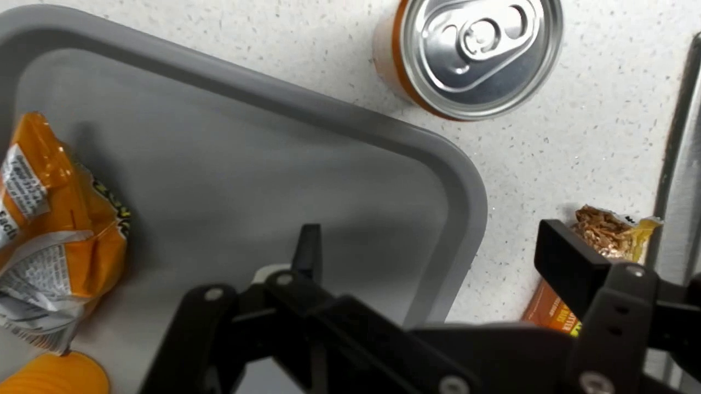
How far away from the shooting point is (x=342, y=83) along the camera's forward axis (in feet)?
0.767

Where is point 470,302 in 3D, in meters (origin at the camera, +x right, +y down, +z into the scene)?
(0.082, 0.073, 0.279)

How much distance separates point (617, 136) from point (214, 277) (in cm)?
27.2

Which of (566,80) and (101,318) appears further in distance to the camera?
(101,318)

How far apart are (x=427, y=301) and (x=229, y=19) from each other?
0.214 m

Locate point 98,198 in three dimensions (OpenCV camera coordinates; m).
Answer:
(-0.140, 0.001, 0.220)

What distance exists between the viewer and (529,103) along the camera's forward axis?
0.241 metres

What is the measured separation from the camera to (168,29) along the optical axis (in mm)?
222

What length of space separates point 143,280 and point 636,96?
0.332m

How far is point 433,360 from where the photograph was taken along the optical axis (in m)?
0.076

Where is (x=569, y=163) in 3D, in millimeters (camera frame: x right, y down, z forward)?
(136, -21, 253)

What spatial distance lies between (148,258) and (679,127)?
0.345 metres

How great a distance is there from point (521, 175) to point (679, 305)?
0.151m

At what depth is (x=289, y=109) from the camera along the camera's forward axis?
233 millimetres

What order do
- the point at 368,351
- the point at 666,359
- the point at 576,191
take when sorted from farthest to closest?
the point at 666,359 > the point at 576,191 > the point at 368,351

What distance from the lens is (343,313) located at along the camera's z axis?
0.306ft

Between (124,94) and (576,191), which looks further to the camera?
(576,191)

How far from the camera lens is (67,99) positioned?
0.757ft

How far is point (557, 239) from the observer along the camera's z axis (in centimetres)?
14.4

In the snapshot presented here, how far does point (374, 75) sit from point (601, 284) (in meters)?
0.160

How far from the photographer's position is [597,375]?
7.2cm

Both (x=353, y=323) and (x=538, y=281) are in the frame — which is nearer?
(x=353, y=323)

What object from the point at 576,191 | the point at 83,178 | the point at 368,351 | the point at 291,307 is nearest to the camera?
the point at 368,351
